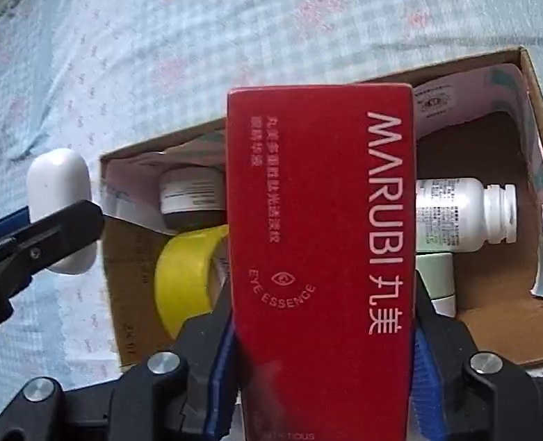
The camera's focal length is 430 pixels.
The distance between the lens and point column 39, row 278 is 52 cm.
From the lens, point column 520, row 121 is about 23 cm away.
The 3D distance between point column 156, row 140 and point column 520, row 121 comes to 25 cm.
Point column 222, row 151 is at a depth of 31 cm.
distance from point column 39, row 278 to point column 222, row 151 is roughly 38 cm
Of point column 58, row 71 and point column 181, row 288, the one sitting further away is point column 58, row 71.
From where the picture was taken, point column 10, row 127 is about 59 cm away.
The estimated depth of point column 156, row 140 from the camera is 30 cm.
